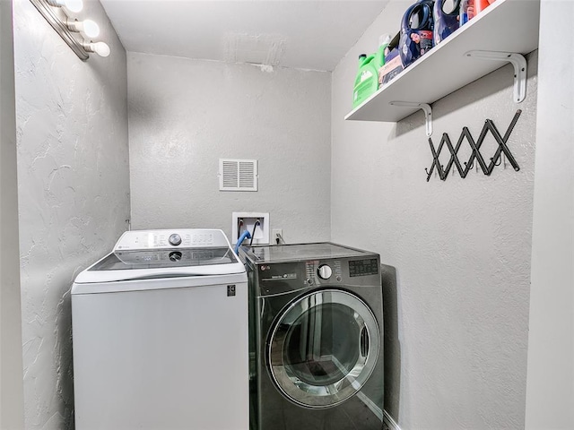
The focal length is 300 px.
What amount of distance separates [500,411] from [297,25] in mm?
2095

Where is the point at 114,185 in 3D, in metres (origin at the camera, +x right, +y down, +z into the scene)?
(-1.04, -0.18, 1.79)

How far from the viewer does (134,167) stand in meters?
2.13

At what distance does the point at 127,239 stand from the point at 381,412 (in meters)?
1.75

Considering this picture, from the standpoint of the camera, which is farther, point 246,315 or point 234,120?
point 234,120

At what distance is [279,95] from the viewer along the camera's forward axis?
2.36 meters

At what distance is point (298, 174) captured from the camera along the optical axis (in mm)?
2420

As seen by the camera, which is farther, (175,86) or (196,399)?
(175,86)

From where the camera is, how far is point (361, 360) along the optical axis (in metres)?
1.57

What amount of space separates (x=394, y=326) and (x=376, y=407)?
1.39 ft

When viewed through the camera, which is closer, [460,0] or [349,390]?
[460,0]

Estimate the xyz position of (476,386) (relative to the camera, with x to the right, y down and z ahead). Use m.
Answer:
(0.70, 0.63, 1.10)

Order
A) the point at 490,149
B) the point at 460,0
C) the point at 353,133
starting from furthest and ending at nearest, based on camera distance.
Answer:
the point at 353,133 → the point at 490,149 → the point at 460,0

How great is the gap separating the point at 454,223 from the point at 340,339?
33.1 inches

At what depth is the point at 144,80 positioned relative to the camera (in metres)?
2.13

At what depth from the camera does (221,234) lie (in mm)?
2049

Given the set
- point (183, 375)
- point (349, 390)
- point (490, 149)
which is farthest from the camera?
point (349, 390)

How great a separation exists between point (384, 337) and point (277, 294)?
2.46ft

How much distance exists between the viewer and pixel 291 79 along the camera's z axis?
7.80 ft

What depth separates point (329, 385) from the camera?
1.55m

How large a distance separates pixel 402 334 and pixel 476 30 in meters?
1.38

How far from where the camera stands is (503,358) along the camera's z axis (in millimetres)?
997

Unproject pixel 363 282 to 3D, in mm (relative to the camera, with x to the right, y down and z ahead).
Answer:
(403, 356, 1564)
